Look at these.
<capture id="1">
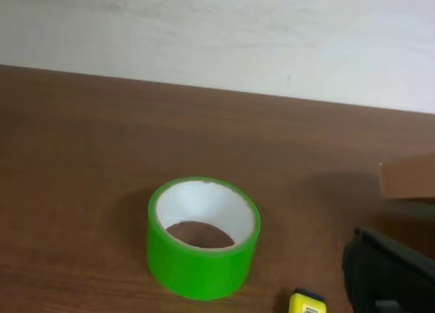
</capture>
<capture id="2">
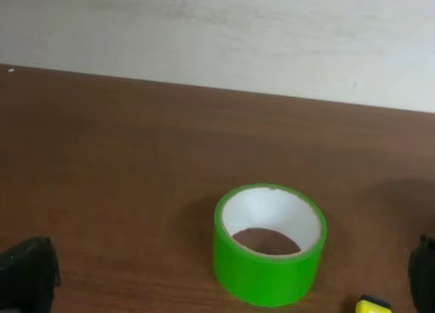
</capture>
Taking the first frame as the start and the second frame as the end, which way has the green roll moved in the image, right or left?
Right.

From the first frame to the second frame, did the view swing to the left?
Yes.

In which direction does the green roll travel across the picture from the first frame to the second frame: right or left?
Right.

